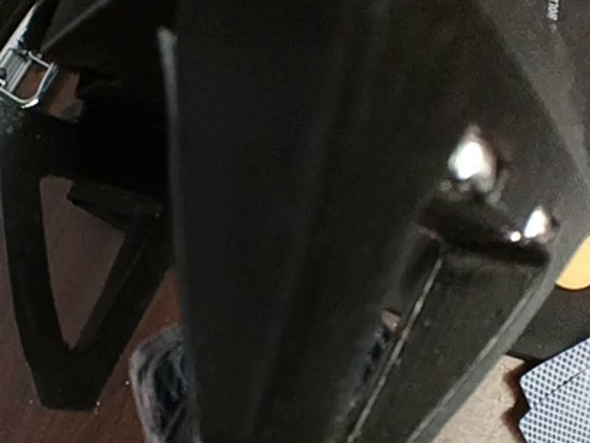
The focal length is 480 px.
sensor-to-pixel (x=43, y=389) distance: 9.8 cm.
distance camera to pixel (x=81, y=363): 10.7 cm.
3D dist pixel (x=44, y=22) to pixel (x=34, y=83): 27.4 cm.
